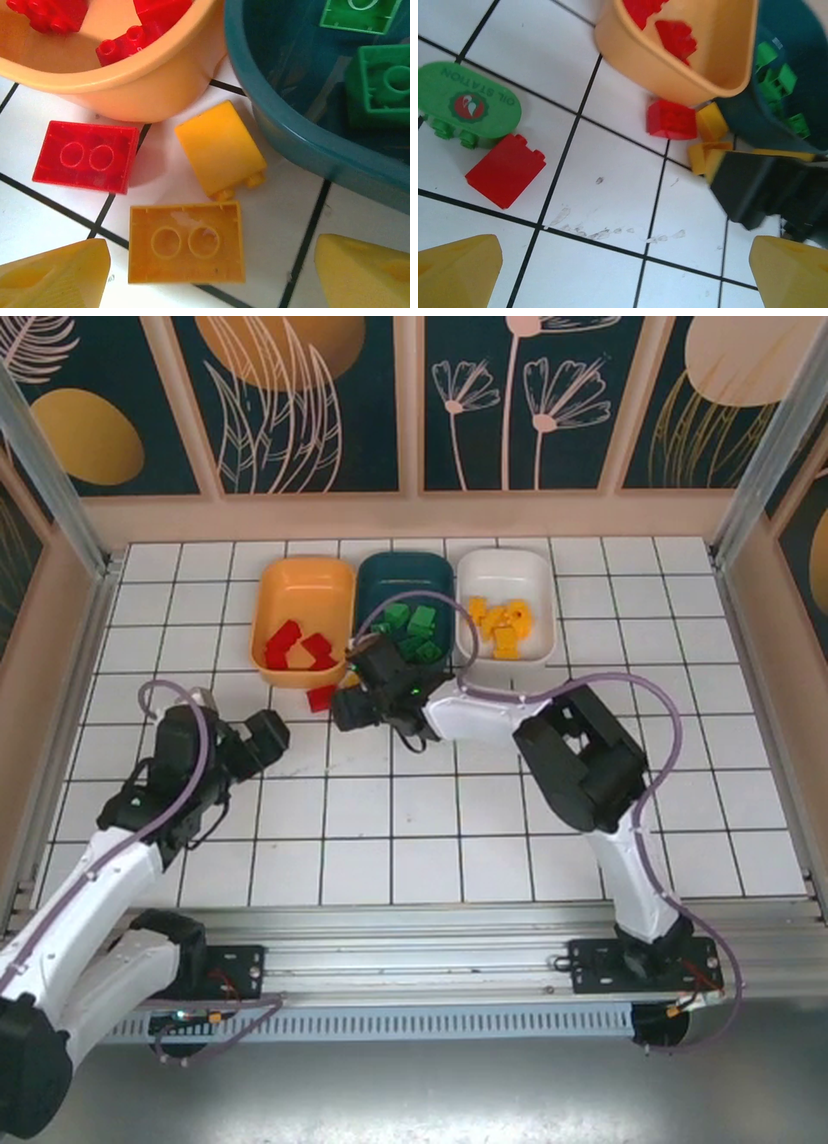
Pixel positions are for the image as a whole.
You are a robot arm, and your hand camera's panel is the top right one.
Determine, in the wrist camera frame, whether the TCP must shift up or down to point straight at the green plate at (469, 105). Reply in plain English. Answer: Going by the hand-eye camera, the hand must shift toward the green plate at (469, 105) up.
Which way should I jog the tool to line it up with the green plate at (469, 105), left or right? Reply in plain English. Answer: To reach the green plate at (469, 105), the hand has to go left.
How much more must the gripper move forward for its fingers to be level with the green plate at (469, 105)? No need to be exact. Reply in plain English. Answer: The along-axis distance from the fingertips to the green plate at (469, 105) works out to 3 inches.
